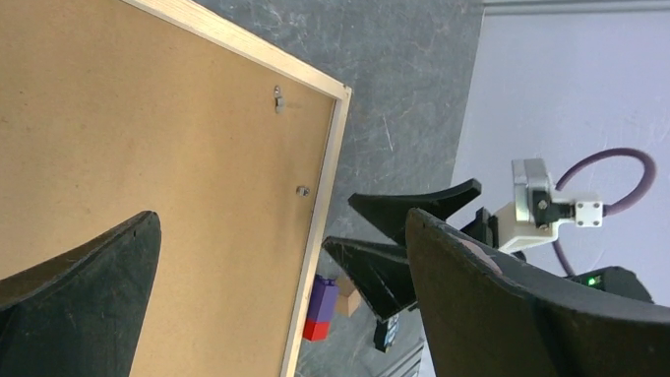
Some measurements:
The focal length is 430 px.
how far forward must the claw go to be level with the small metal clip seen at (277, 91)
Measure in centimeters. 18.6
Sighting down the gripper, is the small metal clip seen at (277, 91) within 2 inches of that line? no
